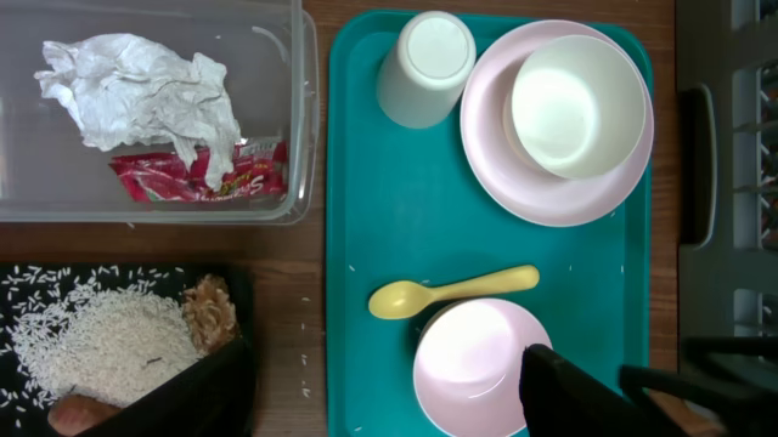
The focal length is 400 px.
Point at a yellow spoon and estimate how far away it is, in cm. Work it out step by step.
Pixel: (401, 298)
Opposite edges: (368, 307), (535, 268)
Apparent size = sqrt((535 - 368)**2 + (307 - 268)**2) = 171 px
True size ~ 15.9 cm
Distance = focal length * true size / apparent size = 400 * 15.9 / 171 = 37.2 cm
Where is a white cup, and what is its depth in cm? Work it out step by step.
Pixel: (428, 64)
Opposite edges: (393, 49), (461, 91)
Apparent size = sqrt((461 - 393)**2 + (91 - 49)**2) = 80 px
True size ~ 5.7 cm
Distance = focal length * true size / apparent size = 400 * 5.7 / 80 = 28.5 cm
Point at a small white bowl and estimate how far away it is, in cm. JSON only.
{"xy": [574, 119], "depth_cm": 37.6}
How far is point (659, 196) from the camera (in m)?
0.394
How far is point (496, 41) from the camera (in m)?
0.348
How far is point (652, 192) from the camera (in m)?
0.393
